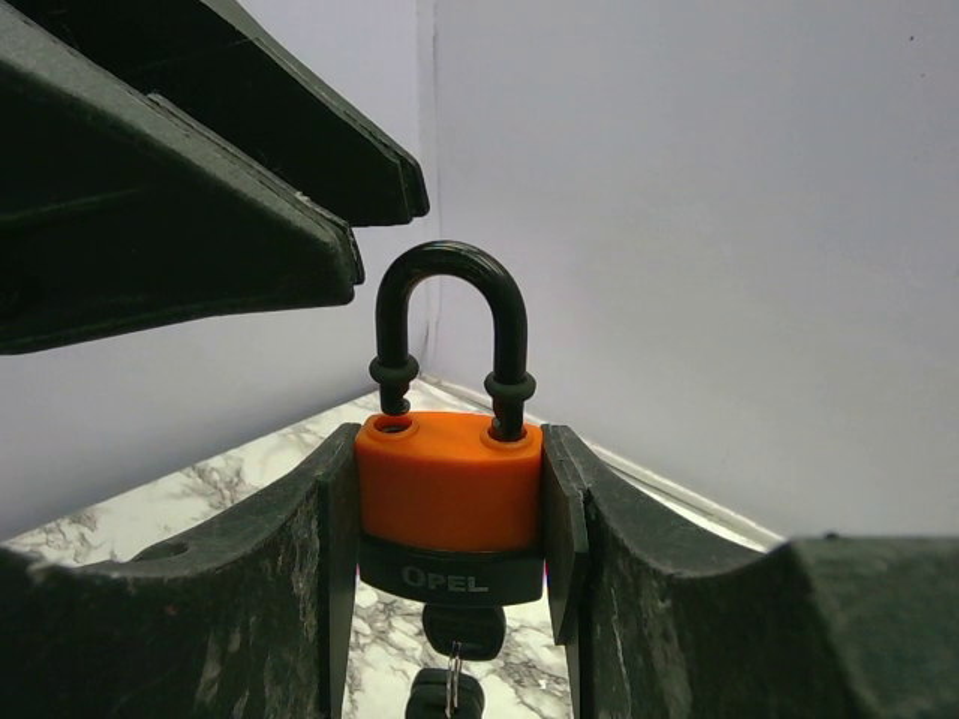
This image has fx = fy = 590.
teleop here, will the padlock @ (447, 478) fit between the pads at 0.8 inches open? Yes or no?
no
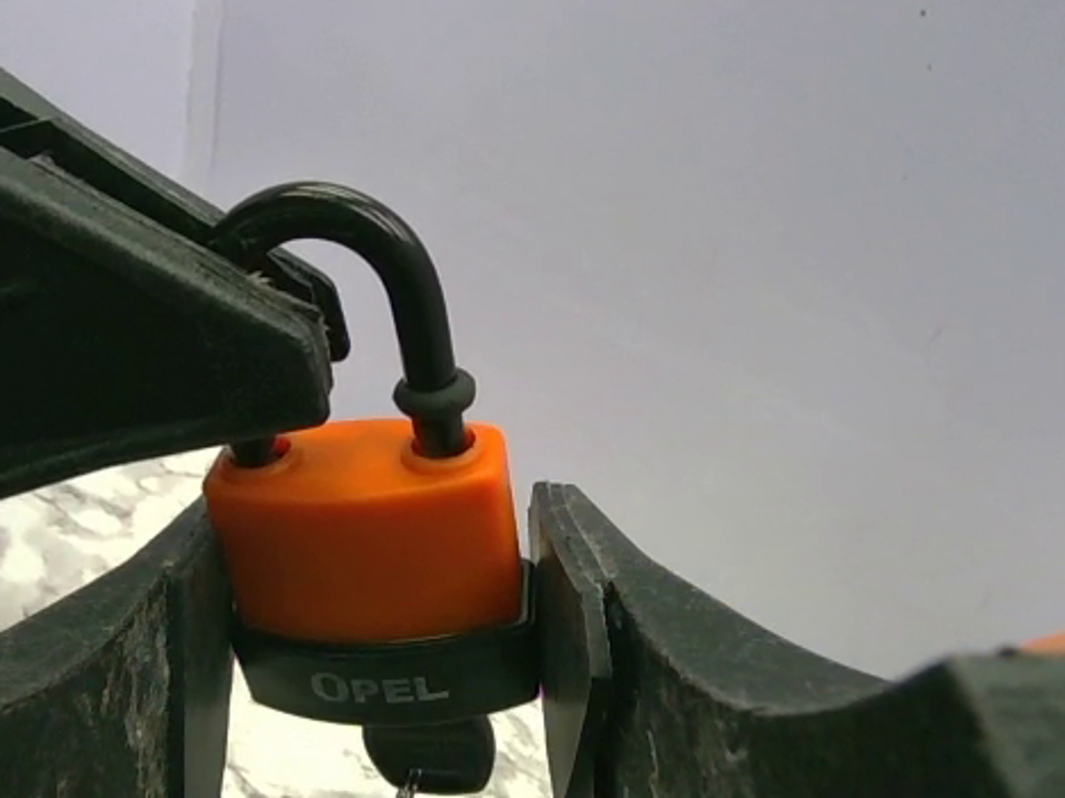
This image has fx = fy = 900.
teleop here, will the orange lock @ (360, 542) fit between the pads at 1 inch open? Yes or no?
no
